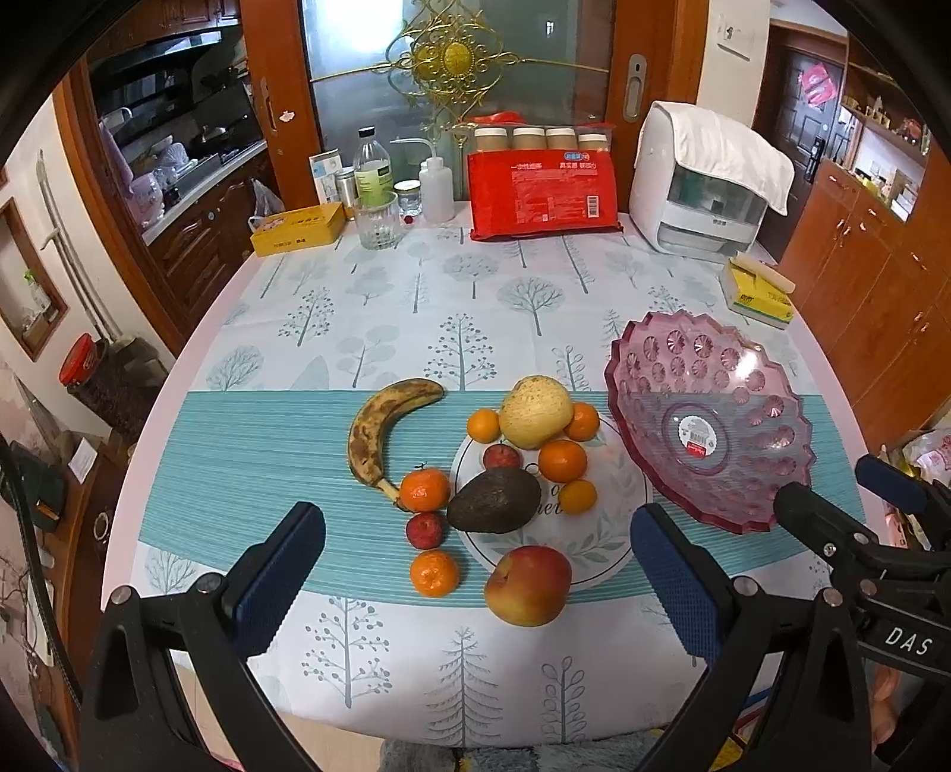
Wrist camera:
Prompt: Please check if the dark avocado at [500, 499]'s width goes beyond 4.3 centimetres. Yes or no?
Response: yes

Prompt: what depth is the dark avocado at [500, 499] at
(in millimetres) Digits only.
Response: 295

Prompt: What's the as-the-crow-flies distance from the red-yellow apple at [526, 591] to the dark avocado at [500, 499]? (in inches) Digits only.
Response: 3.2

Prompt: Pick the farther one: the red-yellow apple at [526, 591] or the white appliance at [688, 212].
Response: white appliance

